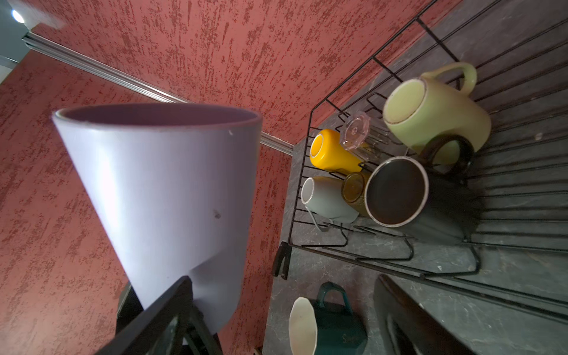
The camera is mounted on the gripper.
**To get to the yellow mug at [331, 152], what vertical direction in the photo does the teal mug at [335, 322] need to move in?**
Up

**Which side of the teal mug at [335, 322] is the lilac tumbler at [166, 190] on in the image, left or right?**
Left

**How should the gripper move laterally to line up with the yellow mug at [331, 152]: to the right or to the left?**
Right

**is the teal mug at [335, 322] farther from the camera than the lilac tumbler at [166, 190] or closer? one word please**
Farther

**With respect to the lilac tumbler at [166, 190], does the teal mug at [335, 322] appear down or up in the frame?**
Down

**Moving the gripper 70 centimetres ahead, are its fingertips left short of the yellow mug at [331, 152]? Write 1 for yes and 0 for no.**
0

